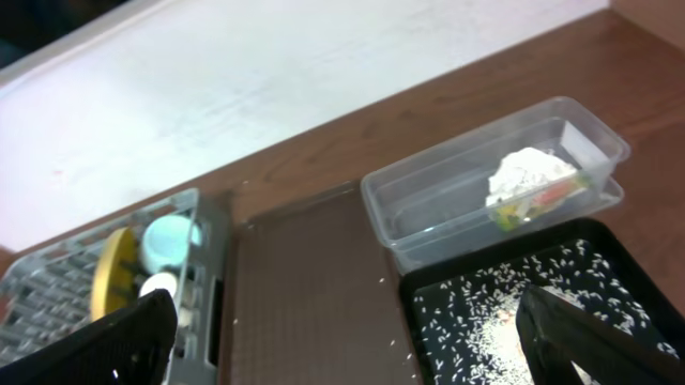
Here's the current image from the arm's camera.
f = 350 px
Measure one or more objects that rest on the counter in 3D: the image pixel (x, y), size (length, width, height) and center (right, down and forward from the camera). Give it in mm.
1. clear plastic container: [427, 206], [325, 138, 100], [205, -4, 502] mm

